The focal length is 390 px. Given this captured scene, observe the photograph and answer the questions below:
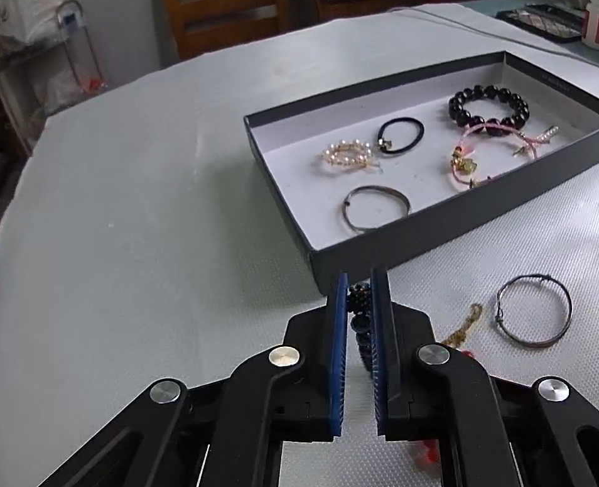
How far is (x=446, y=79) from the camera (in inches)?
13.65

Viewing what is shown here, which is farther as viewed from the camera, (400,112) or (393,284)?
(400,112)

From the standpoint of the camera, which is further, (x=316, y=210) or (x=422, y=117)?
(x=422, y=117)

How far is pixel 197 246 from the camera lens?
0.277 metres

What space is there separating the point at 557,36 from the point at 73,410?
73.8 centimetres

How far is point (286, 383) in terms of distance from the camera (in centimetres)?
7.4

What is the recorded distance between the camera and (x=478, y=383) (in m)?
0.063

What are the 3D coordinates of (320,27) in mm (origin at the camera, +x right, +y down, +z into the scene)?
(27, -366, 589)

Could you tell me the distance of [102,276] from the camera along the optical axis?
27.1cm

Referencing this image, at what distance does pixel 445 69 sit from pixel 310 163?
0.174 metres

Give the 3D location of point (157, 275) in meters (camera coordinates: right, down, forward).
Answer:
(-0.101, 0.025, 0.264)

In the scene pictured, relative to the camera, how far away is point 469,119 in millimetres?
306

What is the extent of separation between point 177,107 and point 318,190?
0.264m

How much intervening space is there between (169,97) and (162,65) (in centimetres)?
90.6

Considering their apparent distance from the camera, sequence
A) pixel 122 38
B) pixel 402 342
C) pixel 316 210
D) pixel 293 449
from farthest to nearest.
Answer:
pixel 122 38, pixel 316 210, pixel 293 449, pixel 402 342

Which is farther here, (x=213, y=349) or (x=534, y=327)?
(x=213, y=349)

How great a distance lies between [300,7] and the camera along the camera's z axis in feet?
3.683

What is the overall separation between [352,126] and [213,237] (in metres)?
0.167

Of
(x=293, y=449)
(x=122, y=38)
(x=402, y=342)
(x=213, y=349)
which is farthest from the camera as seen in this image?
(x=122, y=38)

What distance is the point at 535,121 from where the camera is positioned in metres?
0.309

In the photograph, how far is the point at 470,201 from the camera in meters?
0.215

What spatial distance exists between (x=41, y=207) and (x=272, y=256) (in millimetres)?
284

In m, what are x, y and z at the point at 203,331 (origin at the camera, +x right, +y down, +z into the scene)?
(-0.059, 0.054, 0.227)
